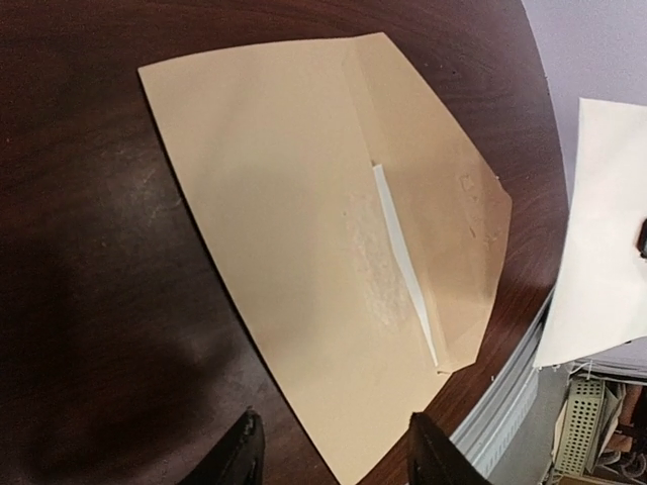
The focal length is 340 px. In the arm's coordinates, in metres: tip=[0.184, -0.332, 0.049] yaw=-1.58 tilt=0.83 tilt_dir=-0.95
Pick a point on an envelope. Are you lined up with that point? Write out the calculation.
Envelope: pixel (351, 212)
Spot straight below the gripper: (261, 386)
Error right in the image ~ 0.043 m
Error up in the image ~ 0.072 m
Image right, in the arm's axes = (cos(yaw), sin(yaw)) = (cos(-1.58), sin(-1.58)) = (-0.009, -1.000)
Image up, in the arm's axes = (-sin(yaw), cos(yaw)) = (1.000, -0.009)
Move = error right * image right + error up * image up = 0.043 * (-0.009, -1.000) + 0.072 * (1.000, -0.009) = (0.072, -0.044) m
Target = tip + move = (0.184, -0.332) + (0.072, -0.044) = (0.256, -0.376) m
Distance to move = sqrt(0.072**2 + (-0.044)**2) = 0.084 m
Lined up (within 0.02 m)? 0.084 >= 0.02, so no
